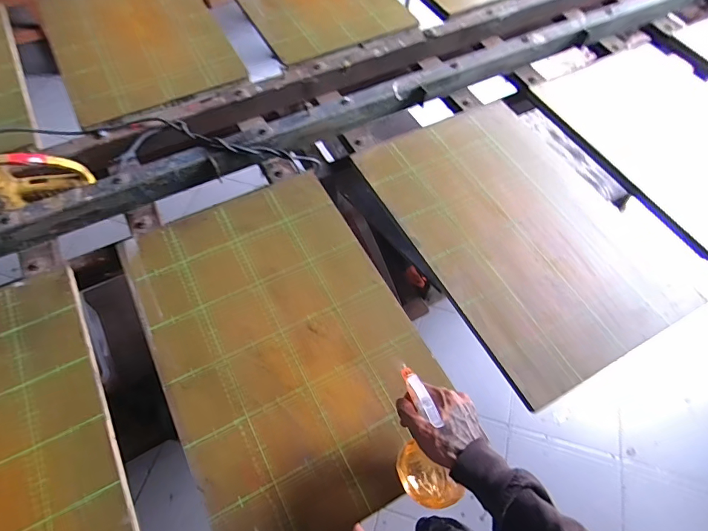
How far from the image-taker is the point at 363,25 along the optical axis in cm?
112.8

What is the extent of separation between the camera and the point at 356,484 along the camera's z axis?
532mm

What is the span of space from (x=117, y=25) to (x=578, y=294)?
120.8 centimetres

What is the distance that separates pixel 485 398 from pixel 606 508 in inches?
20.04

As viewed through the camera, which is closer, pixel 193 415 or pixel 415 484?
pixel 415 484

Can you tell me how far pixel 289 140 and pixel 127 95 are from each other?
422mm

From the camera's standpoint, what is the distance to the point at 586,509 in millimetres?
1322

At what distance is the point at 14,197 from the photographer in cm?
68.4

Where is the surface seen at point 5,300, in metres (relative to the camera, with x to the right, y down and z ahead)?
(-0.582, 0.060, 0.642)

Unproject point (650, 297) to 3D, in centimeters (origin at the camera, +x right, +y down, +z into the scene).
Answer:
(96.9, 11.3, 133.1)

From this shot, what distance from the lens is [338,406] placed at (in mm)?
590

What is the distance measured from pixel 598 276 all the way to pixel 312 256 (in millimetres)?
509

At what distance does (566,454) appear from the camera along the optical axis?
53.63 inches

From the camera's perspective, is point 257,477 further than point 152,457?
No

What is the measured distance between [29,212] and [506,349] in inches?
33.22

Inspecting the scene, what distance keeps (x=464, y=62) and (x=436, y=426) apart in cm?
82.2

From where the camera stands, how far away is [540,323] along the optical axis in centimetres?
67.7

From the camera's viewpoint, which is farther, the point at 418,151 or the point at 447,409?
the point at 418,151

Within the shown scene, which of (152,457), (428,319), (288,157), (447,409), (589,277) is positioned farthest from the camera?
(428,319)

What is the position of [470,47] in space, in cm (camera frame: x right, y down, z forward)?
(28.4, -53.2, 103.3)

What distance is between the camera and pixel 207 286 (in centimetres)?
68.2

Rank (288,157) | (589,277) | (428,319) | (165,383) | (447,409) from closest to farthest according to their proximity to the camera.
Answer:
1. (447,409)
2. (165,383)
3. (589,277)
4. (288,157)
5. (428,319)

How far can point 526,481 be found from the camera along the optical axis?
418 millimetres
